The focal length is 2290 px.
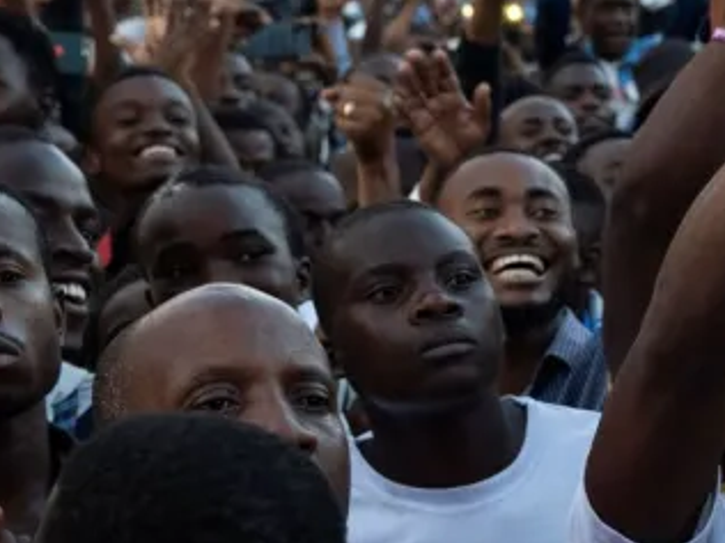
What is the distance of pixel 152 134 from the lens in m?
6.47

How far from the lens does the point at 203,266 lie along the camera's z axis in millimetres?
4852

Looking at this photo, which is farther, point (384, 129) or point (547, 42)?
point (547, 42)

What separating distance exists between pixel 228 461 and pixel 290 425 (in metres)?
0.95

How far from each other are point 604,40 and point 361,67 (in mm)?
2285

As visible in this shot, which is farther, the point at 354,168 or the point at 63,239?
the point at 354,168

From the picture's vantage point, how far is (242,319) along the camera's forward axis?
3201 millimetres

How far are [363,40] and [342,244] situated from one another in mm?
9808

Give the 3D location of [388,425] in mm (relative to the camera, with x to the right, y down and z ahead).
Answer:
(44, 250, 3764)

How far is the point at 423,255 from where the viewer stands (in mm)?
3881

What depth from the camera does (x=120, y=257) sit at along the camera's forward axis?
6098 millimetres

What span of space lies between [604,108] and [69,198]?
3631 millimetres

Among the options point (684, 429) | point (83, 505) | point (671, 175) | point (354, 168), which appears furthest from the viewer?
point (354, 168)

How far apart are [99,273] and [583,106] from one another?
3278mm

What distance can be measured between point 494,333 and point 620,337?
24.4 inches

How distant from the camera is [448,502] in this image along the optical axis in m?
3.55

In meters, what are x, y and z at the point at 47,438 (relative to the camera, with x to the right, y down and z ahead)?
(-0.49, 0.26, 3.69)

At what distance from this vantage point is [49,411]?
14.2ft

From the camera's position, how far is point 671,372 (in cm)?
259

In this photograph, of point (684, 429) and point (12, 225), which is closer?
point (684, 429)

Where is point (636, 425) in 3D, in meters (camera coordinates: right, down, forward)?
(0.31, 0.18, 2.63)

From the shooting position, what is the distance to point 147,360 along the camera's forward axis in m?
3.20

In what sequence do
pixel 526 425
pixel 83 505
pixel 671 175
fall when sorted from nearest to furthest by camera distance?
1. pixel 83 505
2. pixel 671 175
3. pixel 526 425
